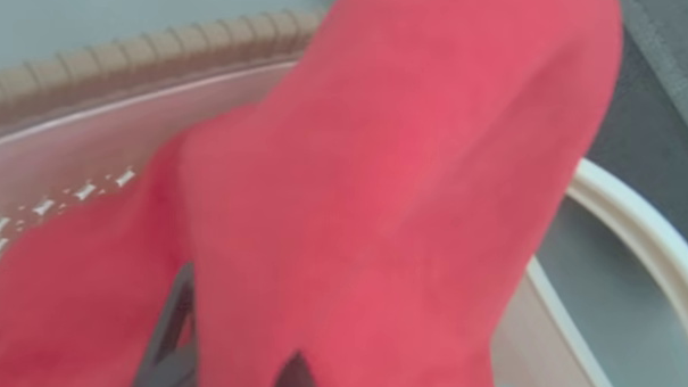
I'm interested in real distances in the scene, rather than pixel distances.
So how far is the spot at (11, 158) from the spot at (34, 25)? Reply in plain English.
I'd say 21 centimeters.
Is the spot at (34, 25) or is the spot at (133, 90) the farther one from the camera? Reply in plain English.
The spot at (34, 25) is the farther one.
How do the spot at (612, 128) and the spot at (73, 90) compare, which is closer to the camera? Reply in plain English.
Pretty sure it's the spot at (73, 90).
